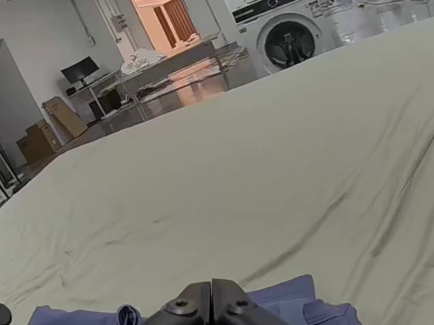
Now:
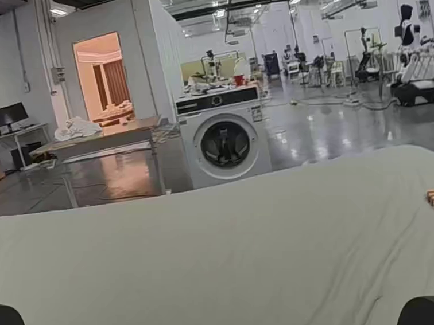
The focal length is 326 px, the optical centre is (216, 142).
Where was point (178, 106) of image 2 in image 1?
[236, 16]
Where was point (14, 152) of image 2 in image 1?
[91, 104]
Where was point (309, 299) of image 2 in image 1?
[363, 141]
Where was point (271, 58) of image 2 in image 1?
out of view
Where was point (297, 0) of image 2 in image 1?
out of view
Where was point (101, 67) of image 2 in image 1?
[161, 7]
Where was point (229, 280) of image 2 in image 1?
[283, 139]
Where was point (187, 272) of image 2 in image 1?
[243, 141]
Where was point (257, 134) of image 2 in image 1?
[320, 31]
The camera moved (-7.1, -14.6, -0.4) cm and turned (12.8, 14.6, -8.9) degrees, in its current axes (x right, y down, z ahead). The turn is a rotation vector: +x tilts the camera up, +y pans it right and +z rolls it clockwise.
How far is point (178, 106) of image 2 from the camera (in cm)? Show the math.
Same point in image 1: (236, 16)
Lens distortion: too large to triangulate
Depth ≈ 228.4 cm
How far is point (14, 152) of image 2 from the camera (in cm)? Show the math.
Same point in image 1: (91, 104)
Lens distortion: too large to triangulate
Depth ≈ 576.0 cm
